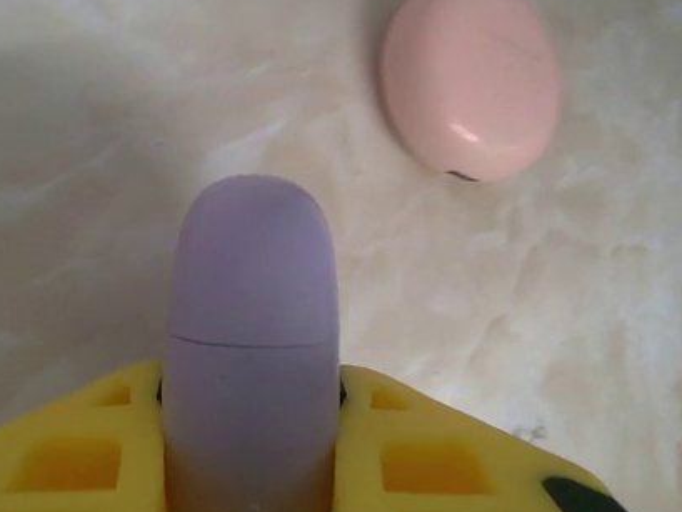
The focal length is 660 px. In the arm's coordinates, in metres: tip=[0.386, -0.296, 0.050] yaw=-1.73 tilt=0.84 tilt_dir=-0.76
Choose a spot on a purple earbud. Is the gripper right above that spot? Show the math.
Purple earbud: at (250, 364)
Spot straight below the gripper: (161, 383)
Offset right in the image ~ -0.015 m (measured in the arm's xy plane; from this camera angle, the point appears right of the landing spot)
Offset up in the image ~ 0.008 m
Image right, in the arm's axes = (cos(yaw), sin(yaw)) = (cos(-1.73), sin(-1.73)) = (-0.159, -0.987)
Image up, in the arm's axes = (-sin(yaw), cos(yaw)) = (0.987, -0.159)
Move = offset right * image right + offset up * image up = -0.015 * (-0.159, -0.987) + 0.008 * (0.987, -0.159) = (0.010, 0.014) m
Target = tip + move = (0.386, -0.296) + (0.010, 0.014) = (0.396, -0.282) m
Length of the move = sqrt(0.010**2 + 0.014**2) = 0.017 m
Lined up (within 0.02 m)? 0.017 < 0.02, so yes
